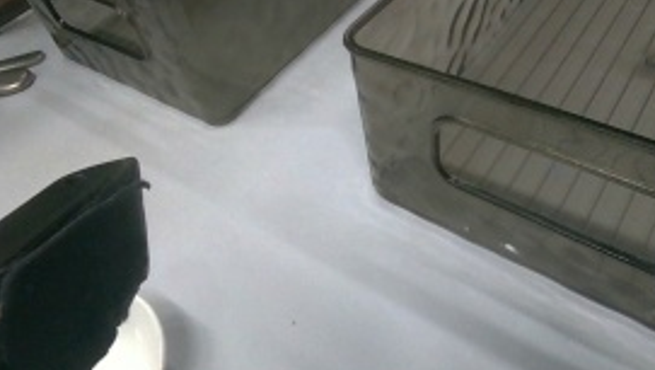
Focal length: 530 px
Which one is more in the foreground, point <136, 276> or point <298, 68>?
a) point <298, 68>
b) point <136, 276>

b)

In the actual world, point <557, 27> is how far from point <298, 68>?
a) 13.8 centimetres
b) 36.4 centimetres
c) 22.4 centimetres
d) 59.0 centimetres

a)

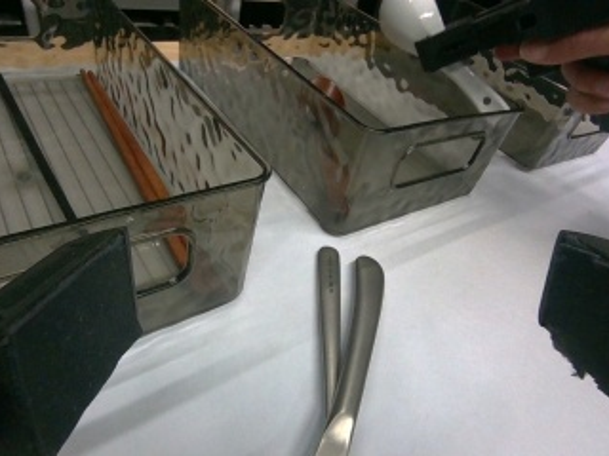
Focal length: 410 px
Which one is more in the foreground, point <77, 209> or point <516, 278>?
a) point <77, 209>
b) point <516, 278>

a)

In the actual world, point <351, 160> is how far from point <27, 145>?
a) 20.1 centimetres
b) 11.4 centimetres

a)

